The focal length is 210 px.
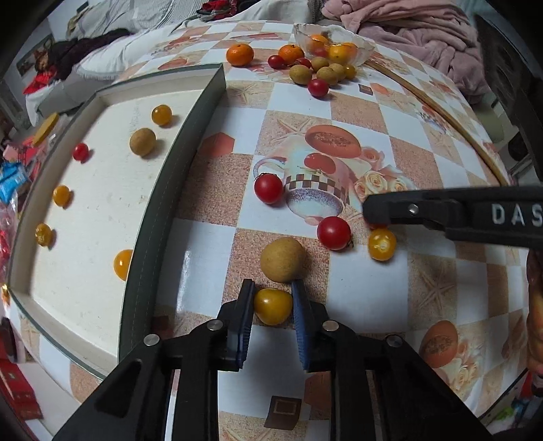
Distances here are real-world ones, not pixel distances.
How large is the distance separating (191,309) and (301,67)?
265 mm

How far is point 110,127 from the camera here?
17.5cm

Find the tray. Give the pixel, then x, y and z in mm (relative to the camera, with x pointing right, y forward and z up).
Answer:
(176, 142), at (-67, 125, 62)

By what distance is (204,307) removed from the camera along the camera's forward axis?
122 mm

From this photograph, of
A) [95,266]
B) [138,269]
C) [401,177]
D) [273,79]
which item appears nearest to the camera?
[138,269]

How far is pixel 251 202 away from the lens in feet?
0.489

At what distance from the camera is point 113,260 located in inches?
4.87

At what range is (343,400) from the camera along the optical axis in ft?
0.138

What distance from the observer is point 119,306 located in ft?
0.372

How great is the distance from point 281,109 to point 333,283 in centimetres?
17.0

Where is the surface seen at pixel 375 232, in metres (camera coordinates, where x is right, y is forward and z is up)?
(0.068, 0.128, -0.001)

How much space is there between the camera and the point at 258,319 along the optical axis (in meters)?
0.122

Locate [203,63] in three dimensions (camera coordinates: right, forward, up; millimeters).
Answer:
(-107, 230, 259)

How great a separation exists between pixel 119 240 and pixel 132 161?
0.077m

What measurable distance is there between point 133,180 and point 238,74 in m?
0.191

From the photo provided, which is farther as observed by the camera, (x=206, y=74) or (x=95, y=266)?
(x=206, y=74)

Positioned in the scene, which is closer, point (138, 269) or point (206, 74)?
point (138, 269)

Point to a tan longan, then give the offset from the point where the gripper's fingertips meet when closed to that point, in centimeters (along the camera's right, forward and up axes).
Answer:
[283,259], offset (0.6, -1.6, 1.9)

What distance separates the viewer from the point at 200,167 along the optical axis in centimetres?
15.8

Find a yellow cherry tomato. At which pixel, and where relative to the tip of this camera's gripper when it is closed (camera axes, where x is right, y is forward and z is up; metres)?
(272, 306), offset (0.000, -0.024, -0.005)
